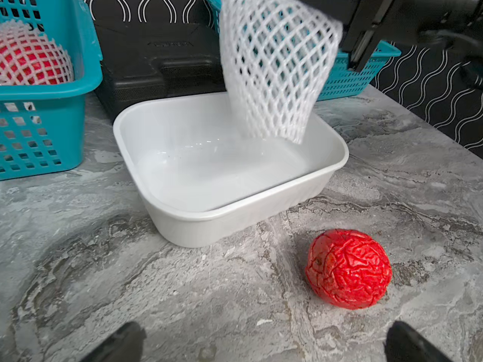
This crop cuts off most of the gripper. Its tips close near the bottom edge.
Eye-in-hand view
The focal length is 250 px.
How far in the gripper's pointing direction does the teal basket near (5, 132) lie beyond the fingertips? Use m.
About 0.142 meters
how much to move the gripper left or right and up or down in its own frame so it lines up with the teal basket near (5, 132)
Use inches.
8.3 inches to the left; 1.5 inches up
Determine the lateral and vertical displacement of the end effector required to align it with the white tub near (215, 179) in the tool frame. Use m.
0.062 meters to the left; 0.036 meters down
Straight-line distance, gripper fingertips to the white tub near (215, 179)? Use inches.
About 9.2 inches
